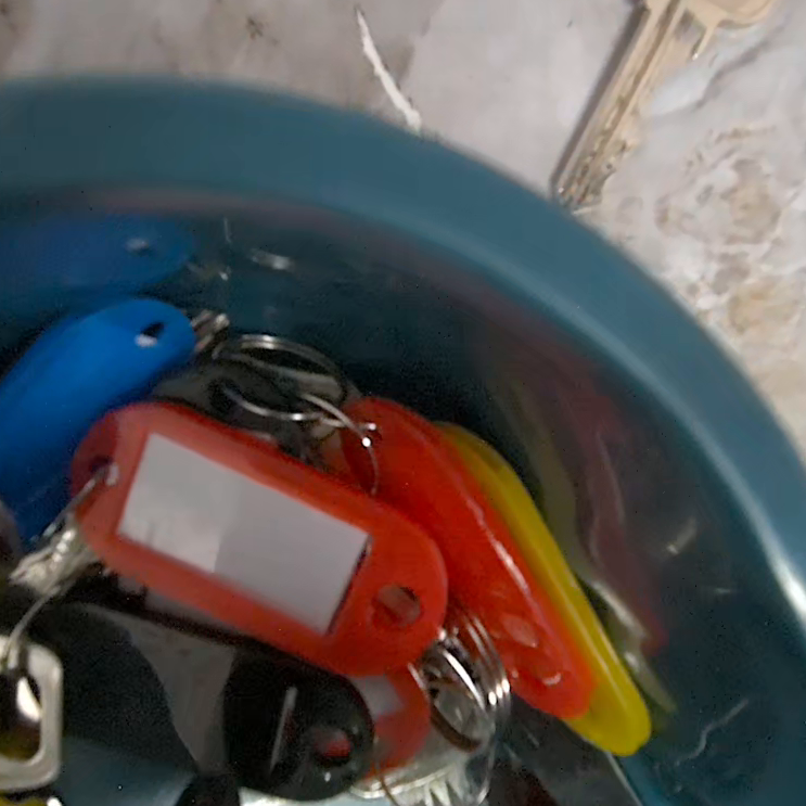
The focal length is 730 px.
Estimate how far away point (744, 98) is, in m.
0.108
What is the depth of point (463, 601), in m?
0.093
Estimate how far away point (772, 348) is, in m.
0.113
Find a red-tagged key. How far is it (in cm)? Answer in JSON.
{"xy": [343, 598], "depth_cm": 8.9}
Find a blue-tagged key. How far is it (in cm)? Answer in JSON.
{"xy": [104, 354], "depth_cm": 8.6}
